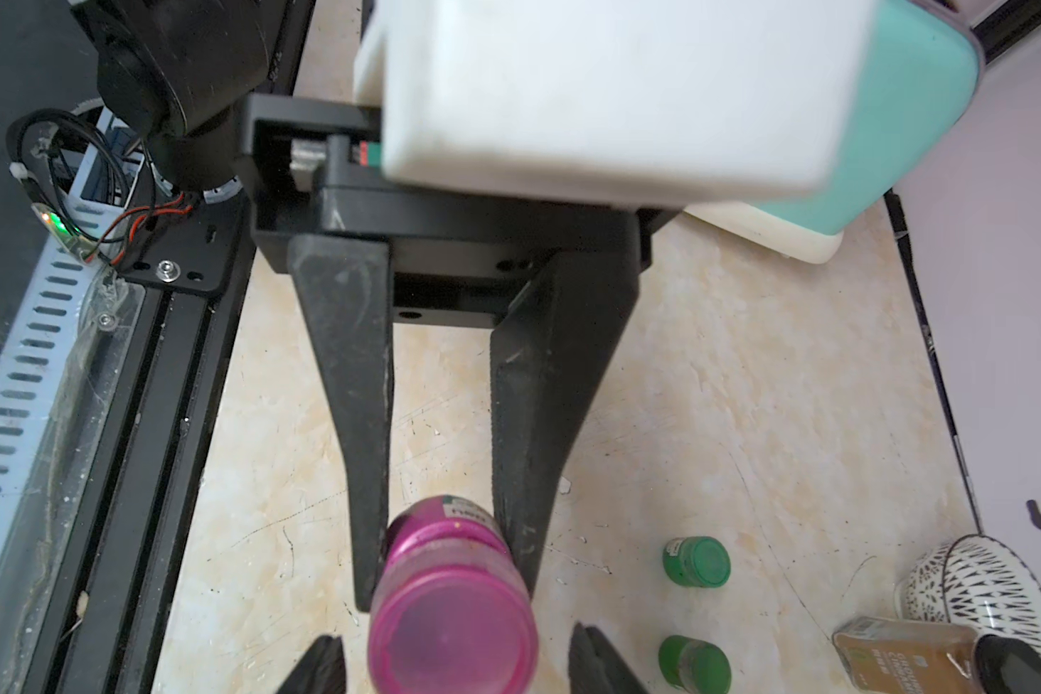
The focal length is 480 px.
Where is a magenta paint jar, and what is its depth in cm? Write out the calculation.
Location: (454, 630)
Opposite edges: (372, 607), (535, 624)
Apparent size = sqrt((535 - 372)^2 + (624 - 607)^2) = 164 px
Physical size ≈ 3.2 cm
Depth = focal length * physical size / apparent size = 480 * 3.2 / 164 = 9.4 cm
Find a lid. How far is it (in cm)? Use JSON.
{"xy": [1014, 678], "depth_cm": 29.8}
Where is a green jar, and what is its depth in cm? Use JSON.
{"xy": [696, 562], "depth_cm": 34.5}
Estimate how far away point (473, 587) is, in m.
0.093
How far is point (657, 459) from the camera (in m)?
0.404
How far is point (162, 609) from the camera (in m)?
0.289
